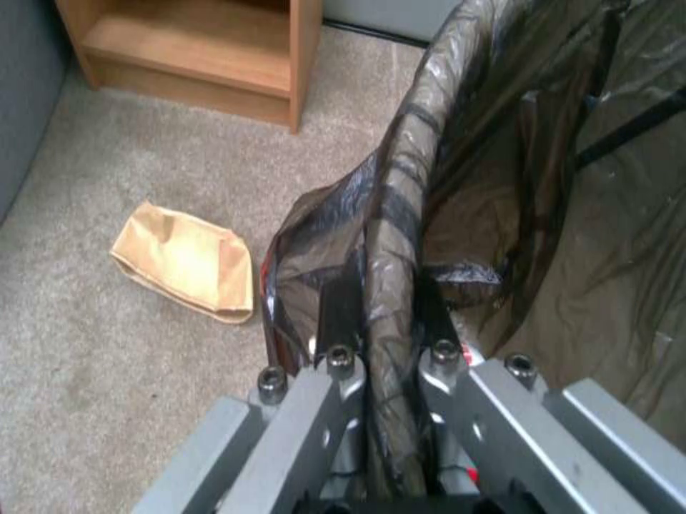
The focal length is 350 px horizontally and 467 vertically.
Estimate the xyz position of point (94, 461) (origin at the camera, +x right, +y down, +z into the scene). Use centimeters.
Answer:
(-27.5, 16.6, 38.4)

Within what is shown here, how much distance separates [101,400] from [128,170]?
28.1 cm

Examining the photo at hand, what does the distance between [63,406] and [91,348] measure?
0.184ft

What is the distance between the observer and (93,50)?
584 mm

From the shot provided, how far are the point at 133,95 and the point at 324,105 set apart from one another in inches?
13.76

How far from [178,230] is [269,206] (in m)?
0.152

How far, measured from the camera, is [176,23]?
0.647 meters

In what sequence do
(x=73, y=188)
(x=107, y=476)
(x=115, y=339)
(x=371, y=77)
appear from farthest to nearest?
(x=371, y=77) > (x=73, y=188) > (x=115, y=339) > (x=107, y=476)

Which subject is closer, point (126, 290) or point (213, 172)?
point (126, 290)

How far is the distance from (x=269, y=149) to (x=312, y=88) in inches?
6.28

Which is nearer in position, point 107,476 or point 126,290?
point 107,476

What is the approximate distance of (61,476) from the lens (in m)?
0.375

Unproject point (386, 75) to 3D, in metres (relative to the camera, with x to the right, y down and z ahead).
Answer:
(0.090, -0.302, 0.769)

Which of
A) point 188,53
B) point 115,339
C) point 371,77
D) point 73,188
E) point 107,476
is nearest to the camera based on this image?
point 107,476

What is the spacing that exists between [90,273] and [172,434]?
21.4 cm

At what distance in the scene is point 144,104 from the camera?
63.0cm

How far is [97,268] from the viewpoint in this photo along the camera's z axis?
482 mm

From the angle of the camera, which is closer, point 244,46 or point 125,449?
point 125,449

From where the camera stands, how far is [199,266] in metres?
0.450

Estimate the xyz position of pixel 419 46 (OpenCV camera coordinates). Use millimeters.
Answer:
(177, -383, 845)

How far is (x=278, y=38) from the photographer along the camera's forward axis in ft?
2.180

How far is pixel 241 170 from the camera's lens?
59.8 centimetres

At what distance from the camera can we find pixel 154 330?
45.6cm
